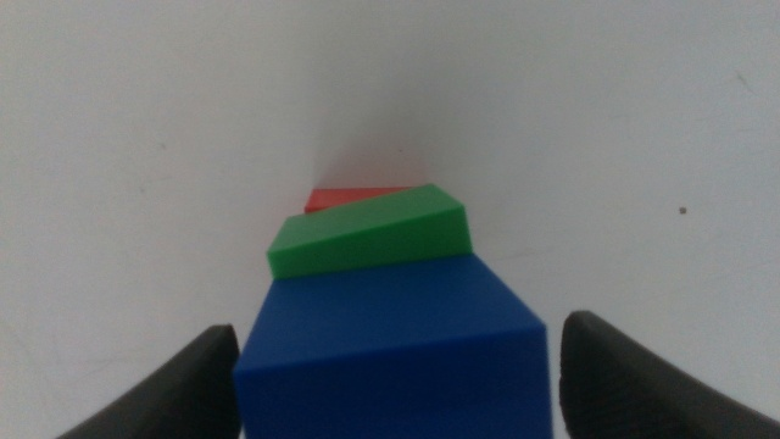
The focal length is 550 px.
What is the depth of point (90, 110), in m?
0.218
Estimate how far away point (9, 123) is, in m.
0.216
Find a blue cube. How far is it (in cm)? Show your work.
Location: (396, 349)
Opposite edges: (245, 346), (546, 346)
Size in the image = 546 - 245 = 301 px
Real size ≈ 5.9 cm
Distance = focal length × real size / size in the image = 550 × 5.9 / 301 = 10.8 cm
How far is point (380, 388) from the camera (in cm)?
10.0
